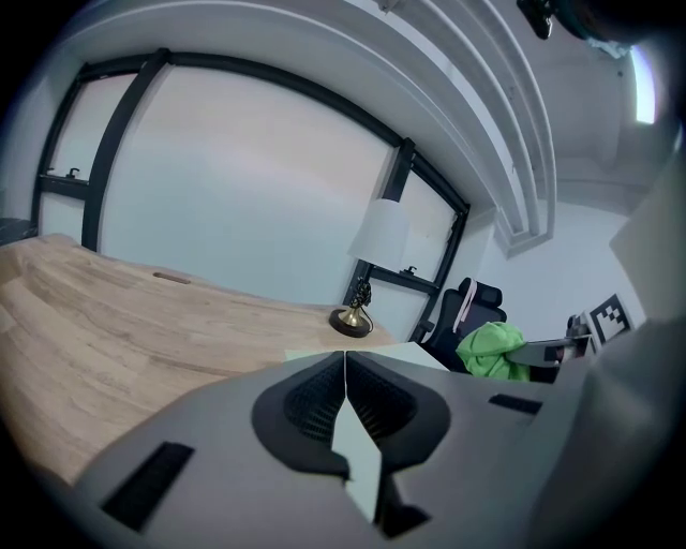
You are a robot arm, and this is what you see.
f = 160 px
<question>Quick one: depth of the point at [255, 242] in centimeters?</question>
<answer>approximately 75.1 cm</answer>
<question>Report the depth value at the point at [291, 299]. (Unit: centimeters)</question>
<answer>approximately 92.3 cm</answer>
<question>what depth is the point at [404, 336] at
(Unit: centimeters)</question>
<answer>approximately 148.6 cm</answer>
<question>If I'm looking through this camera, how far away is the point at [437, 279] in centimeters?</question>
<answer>approximately 136.3 cm</answer>
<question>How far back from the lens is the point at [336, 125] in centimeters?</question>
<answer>approximately 70.3 cm</answer>
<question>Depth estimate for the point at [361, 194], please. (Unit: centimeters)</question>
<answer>approximately 89.4 cm</answer>
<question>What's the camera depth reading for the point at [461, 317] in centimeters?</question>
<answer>approximately 101.9 cm</answer>
